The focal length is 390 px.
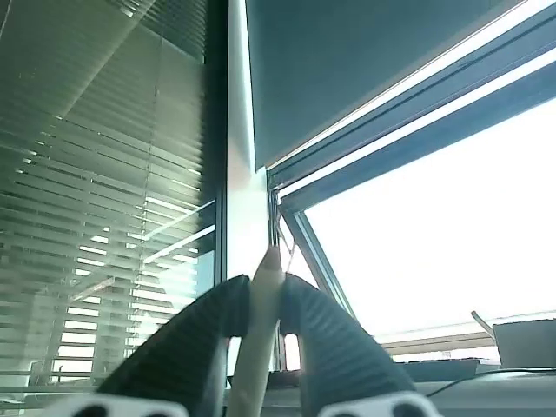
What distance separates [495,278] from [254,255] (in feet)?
1.975

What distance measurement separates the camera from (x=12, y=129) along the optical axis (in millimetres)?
794

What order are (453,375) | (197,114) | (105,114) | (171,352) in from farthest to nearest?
1. (197,114)
2. (105,114)
3. (453,375)
4. (171,352)

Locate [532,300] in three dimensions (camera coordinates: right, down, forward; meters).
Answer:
(0.519, 0.195, 0.837)

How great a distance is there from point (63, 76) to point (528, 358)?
1027 millimetres

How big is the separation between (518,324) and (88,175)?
2.805ft

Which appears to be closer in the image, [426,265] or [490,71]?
[490,71]

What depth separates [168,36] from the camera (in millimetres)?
1156

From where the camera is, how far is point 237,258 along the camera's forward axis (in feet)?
3.479

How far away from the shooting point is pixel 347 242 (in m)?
1.119

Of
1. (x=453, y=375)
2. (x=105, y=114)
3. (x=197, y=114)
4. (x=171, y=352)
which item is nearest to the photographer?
(x=171, y=352)

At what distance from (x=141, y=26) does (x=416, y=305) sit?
1.065m

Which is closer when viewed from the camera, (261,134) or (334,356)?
(334,356)

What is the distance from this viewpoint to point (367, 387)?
0.268 ft

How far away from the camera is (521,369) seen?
46.0cm

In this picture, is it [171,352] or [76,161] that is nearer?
[171,352]

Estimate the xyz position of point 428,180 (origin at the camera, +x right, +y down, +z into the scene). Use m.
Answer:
(0.335, -0.068, 0.938)

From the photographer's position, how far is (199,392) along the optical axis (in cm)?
7.9

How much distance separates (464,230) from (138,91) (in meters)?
0.884

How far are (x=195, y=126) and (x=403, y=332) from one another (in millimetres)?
811

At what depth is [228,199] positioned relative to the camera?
111.3 centimetres

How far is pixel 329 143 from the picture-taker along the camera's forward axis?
105.9cm

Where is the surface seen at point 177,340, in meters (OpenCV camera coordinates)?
(-0.026, 0.032, 0.094)
